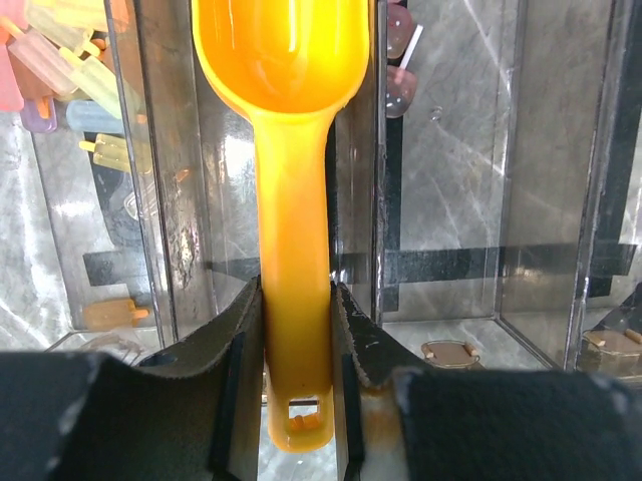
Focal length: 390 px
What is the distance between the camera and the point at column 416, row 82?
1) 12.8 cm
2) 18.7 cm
2) 18.7 cm
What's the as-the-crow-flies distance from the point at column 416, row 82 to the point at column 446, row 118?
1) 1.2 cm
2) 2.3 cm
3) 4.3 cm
2) 2.3 cm
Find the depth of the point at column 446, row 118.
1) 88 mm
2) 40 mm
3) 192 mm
3) 192 mm
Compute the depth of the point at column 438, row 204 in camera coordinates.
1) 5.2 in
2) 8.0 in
2) 8.0 in
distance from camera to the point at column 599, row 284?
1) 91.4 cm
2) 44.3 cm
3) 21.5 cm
3) 21.5 cm
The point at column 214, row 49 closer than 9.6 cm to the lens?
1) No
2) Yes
1) No
